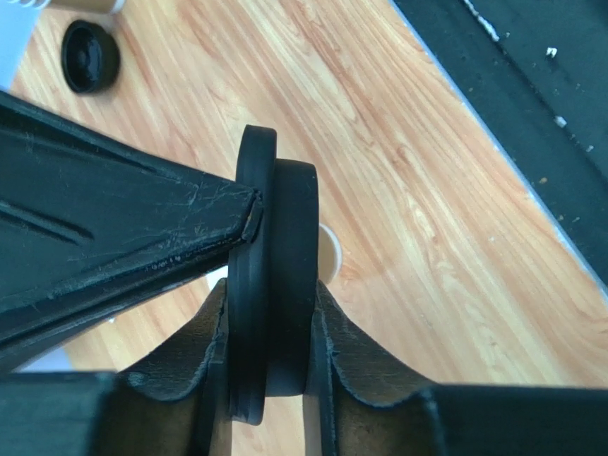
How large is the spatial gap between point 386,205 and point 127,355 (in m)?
0.44

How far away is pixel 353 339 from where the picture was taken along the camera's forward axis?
0.312 ft

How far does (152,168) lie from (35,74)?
0.71 metres

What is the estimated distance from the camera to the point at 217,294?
4.92 inches

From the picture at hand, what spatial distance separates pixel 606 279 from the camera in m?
0.31

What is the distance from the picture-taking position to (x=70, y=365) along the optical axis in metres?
0.72

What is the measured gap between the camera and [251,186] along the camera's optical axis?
112mm

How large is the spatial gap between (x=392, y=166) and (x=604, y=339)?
0.19 meters

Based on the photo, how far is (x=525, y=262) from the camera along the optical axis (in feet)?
1.08

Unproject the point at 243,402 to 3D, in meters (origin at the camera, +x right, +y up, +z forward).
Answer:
(-0.015, -0.043, 0.112)

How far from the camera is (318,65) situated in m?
0.40

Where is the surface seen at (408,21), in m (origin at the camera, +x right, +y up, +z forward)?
(0.080, 0.160, 0.361)

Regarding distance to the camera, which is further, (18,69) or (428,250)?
(18,69)

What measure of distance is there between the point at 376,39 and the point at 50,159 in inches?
12.67

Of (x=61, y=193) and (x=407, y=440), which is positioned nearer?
(x=407, y=440)

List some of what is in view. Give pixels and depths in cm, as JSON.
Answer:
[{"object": "black plastic lid", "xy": [290, 262], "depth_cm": 11.2}]

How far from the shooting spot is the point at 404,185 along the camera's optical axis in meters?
0.37

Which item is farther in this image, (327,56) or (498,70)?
(327,56)
